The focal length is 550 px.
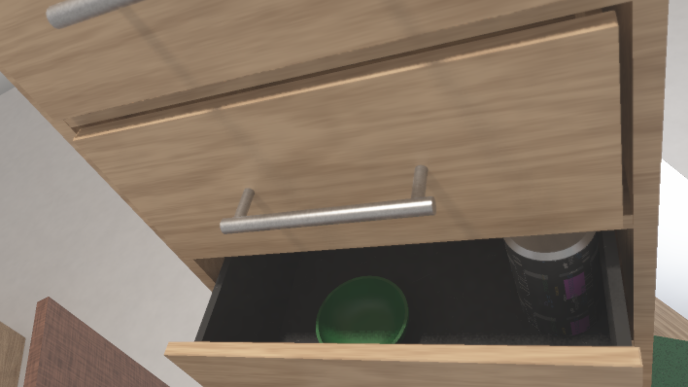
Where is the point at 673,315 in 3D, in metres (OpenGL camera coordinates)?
(0.371, -0.138, -0.648)

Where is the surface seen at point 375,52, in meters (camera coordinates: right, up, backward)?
(0.016, 0.075, -0.298)

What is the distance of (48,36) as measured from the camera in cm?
31.1

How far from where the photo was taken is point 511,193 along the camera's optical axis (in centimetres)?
34.5

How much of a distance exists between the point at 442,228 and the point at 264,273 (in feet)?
0.838

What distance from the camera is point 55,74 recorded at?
333 mm

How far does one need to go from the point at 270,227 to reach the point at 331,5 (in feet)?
0.483

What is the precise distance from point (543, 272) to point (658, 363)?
26.6 cm

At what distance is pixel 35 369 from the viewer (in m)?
0.683

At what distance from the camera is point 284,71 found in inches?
12.49

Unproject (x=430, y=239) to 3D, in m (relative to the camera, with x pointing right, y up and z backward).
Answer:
(0.061, -0.033, -0.394)

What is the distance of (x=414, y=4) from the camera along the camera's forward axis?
0.854ft

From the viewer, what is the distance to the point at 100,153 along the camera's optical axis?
1.261ft

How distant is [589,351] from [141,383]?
0.781m

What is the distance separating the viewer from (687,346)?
1.924 ft

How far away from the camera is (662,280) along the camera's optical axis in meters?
0.680
